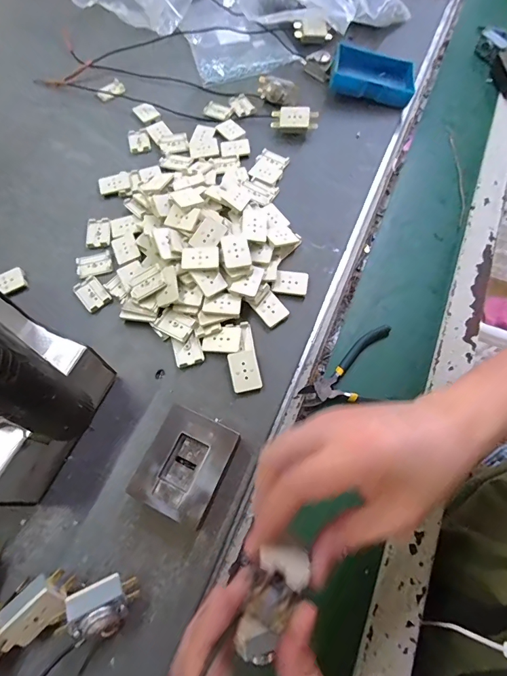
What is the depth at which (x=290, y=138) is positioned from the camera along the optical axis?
499 mm

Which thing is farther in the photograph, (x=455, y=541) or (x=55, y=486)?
(x=455, y=541)

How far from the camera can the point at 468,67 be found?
24.33 inches

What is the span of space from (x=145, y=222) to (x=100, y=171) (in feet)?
0.427

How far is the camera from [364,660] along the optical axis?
12.71 inches

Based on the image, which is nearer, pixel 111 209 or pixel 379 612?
pixel 379 612

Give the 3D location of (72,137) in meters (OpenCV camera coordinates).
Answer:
(-0.247, -0.274, 0.506)

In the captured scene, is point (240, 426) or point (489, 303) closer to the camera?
point (240, 426)

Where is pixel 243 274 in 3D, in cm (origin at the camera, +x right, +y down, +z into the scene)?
(-1.1, -6.5, 39.2)

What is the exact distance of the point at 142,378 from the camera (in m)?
0.382

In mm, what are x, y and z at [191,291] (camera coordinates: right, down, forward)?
(-64, -48, 394)

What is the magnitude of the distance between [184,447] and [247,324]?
13.3 cm

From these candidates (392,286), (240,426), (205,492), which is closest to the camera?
(205,492)

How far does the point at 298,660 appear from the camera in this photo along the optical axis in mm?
194

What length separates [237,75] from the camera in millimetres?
543

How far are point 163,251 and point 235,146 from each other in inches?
7.84

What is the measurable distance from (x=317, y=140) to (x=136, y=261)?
291 mm

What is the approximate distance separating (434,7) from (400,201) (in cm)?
42.6

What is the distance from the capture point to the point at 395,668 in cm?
32.1

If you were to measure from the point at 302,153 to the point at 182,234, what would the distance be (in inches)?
8.38

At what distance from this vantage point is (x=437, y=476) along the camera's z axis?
223 mm

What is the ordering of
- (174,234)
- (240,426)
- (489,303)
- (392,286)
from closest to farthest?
(240,426), (174,234), (392,286), (489,303)

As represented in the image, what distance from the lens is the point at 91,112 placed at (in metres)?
0.521
